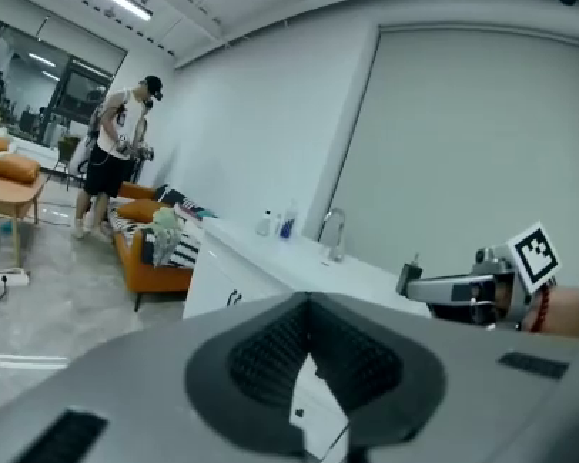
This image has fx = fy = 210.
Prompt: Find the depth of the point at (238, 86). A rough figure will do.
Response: It's roughly 186 centimeters from the lens.

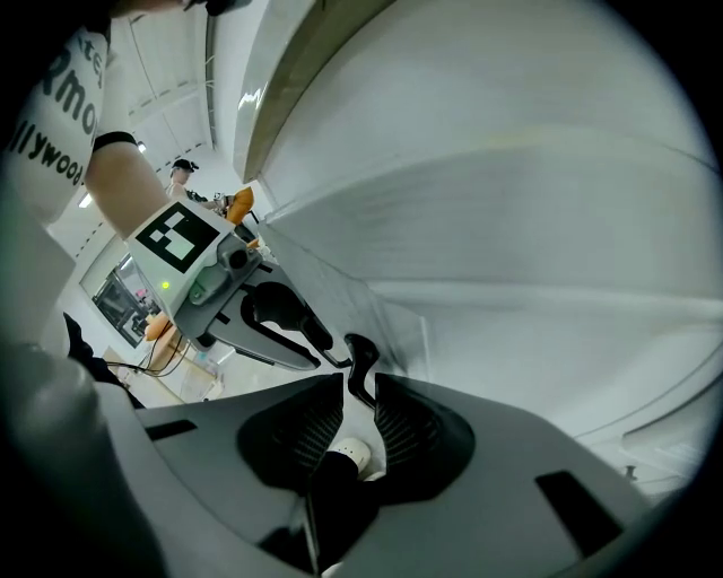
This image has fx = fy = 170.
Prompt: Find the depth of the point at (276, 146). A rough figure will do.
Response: It's roughly 18 centimeters from the lens.

